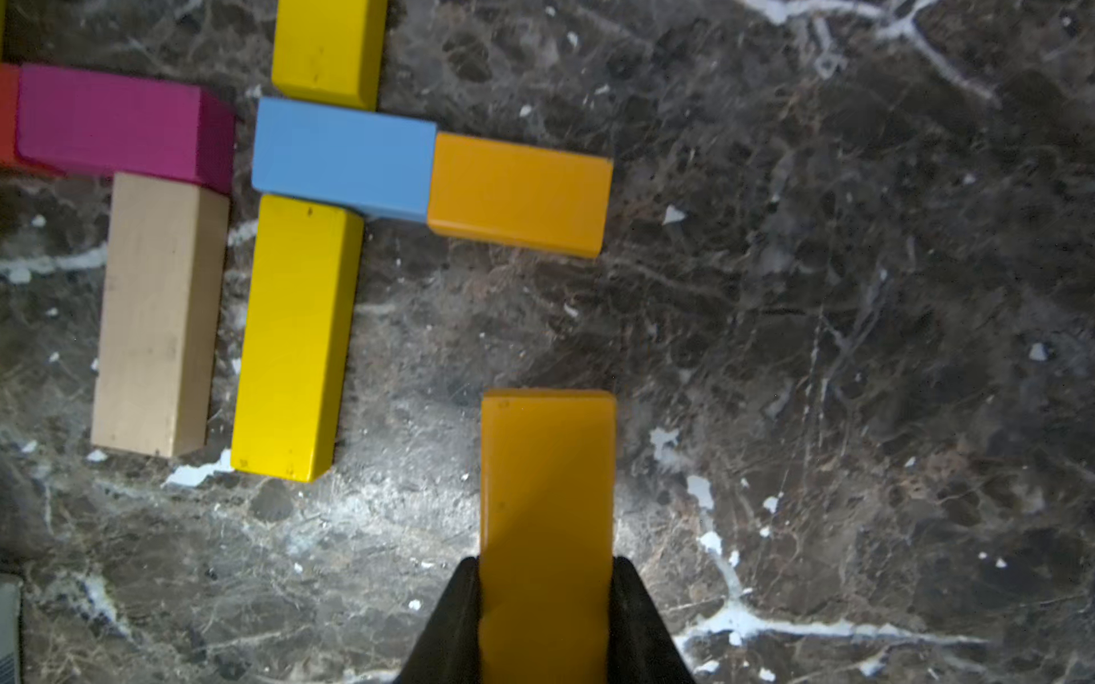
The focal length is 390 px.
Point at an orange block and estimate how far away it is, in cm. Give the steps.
Position in the image: (522, 195)
Opposite edges: (431, 182), (607, 209)
Apparent size = √((607 - 431)² + (209 - 182)²) = 178 px
Actual size ≈ 6.0 cm
Depth = focal length × actual size / apparent size = 390 × 6.0 / 178 = 13.1 cm
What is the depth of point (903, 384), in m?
0.149
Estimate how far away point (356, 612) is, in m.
0.154
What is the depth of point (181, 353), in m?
0.134
